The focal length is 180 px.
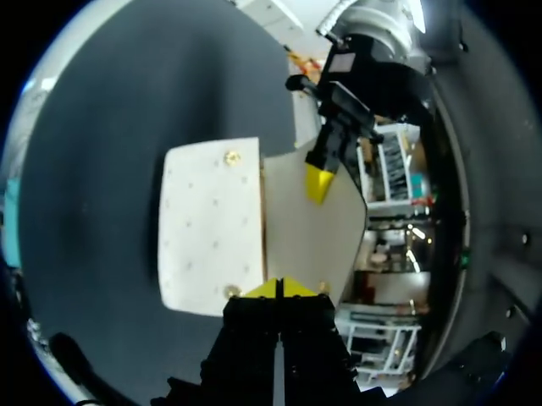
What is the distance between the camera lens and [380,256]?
12.590 ft

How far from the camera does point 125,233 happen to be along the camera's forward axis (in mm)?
174

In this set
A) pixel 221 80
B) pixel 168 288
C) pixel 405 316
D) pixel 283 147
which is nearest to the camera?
pixel 168 288

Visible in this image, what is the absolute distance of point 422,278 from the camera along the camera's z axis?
3.012 metres

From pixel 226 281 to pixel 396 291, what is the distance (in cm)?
473.7

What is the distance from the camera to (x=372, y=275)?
3840mm

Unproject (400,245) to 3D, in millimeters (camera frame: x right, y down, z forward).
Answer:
(2938, 849, 3521)

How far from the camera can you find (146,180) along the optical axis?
20.4 centimetres

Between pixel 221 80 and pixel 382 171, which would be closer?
pixel 221 80

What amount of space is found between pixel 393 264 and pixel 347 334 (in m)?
2.013

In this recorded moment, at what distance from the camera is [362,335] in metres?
2.409

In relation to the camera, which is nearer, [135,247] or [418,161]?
[135,247]

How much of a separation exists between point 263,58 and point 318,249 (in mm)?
643

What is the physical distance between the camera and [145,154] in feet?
0.658

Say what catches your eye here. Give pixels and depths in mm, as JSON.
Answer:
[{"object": "white panel", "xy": [212, 223], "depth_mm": 178}]

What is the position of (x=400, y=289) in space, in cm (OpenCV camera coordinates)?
(297.6, 192.7, 330.0)

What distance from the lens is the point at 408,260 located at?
3.349m

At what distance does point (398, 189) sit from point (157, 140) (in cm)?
272.2
